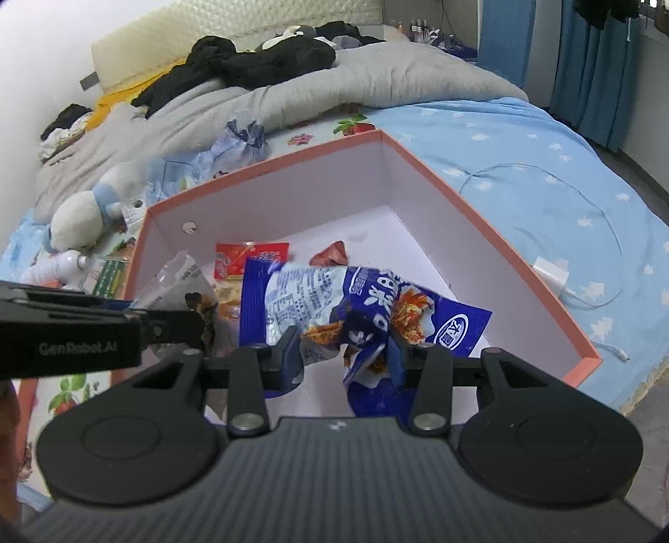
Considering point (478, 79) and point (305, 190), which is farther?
point (478, 79)

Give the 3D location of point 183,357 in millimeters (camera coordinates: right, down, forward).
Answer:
(-47, 29, 82)

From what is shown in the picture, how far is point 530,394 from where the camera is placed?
0.058 metres

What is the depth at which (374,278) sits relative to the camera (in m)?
0.149

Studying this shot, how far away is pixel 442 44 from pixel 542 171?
1.493 m

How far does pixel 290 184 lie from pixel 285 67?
51.6cm

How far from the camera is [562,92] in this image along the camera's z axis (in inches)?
58.46

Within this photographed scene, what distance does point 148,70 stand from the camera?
1344 millimetres

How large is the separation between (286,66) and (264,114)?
0.207 metres

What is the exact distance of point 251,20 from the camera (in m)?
1.336

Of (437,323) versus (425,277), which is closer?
(437,323)

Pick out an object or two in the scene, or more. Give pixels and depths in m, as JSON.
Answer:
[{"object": "grey duvet", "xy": [376, 79], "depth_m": 0.626}, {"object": "plush toy", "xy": [87, 208], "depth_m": 0.431}]

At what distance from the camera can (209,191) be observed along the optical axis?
340mm

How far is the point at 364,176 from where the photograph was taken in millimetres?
391

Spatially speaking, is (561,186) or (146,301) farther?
(561,186)

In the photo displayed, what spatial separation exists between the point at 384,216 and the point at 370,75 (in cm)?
42.9

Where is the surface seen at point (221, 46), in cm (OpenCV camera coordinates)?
(-43.5, -78.1, 88.3)

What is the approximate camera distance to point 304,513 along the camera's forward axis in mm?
34
